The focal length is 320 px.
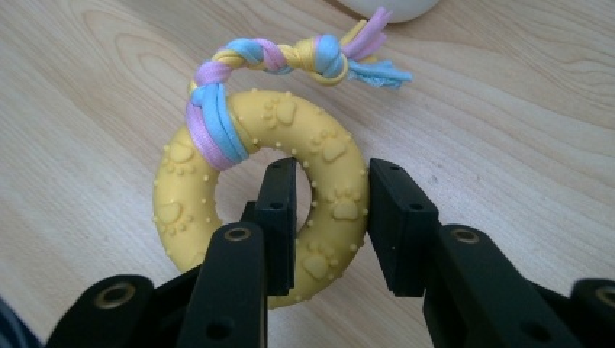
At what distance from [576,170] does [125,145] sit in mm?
240

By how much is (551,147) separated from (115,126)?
0.778ft

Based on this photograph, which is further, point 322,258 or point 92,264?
point 92,264

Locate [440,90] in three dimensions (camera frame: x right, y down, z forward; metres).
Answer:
(0.074, -0.046, 0.175)

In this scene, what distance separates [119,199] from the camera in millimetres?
165

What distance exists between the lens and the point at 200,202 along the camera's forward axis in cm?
9.5

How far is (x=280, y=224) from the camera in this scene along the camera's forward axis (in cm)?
7.5

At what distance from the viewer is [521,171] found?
0.532 ft

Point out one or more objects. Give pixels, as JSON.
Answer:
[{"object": "yellow ring toy", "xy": [337, 177]}]

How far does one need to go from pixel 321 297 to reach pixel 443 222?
7.1 cm

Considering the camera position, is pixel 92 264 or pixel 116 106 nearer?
pixel 92 264

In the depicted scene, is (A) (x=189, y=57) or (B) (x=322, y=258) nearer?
(B) (x=322, y=258)

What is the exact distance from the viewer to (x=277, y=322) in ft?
0.487

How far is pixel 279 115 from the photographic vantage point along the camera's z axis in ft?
0.306

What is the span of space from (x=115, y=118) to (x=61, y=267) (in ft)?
0.271

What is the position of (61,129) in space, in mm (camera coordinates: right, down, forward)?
(-139, -25, 177)

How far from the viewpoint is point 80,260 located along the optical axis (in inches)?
6.22

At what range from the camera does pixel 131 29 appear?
0.192 m
